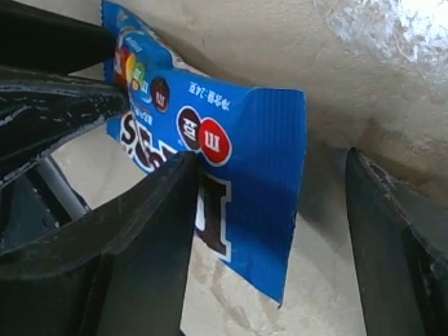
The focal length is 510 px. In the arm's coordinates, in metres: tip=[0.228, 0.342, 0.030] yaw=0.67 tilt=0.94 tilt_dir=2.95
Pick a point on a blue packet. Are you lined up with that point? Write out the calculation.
Blue packet: pixel (245, 133)
Where the gripper would land if lowered vertically: (270, 158)
Gap right in the image ~ 0.006 m (as if seen from straight overhead; perspective puts the point's pixel left of the landing spot)
Gap up in the image ~ 0.012 m
Image right, in the arm's axes = (cos(yaw), sin(yaw)) = (cos(0.67), sin(0.67)) = (0.784, 0.621)
Image up, in the arm's axes = (-sin(yaw), cos(yaw)) = (-0.621, 0.784)
Move = gap right * image right + gap up * image up = 0.006 * (0.784, 0.621) + 0.012 * (-0.621, 0.784) = (-0.003, 0.013) m
New position = tip + move = (0.228, 0.342) + (-0.003, 0.013) = (0.225, 0.355) m
Distance to move = sqrt((-0.003)**2 + 0.013**2) = 0.013 m
Lined up (within 0.02 m)? 0.013 < 0.02, so yes
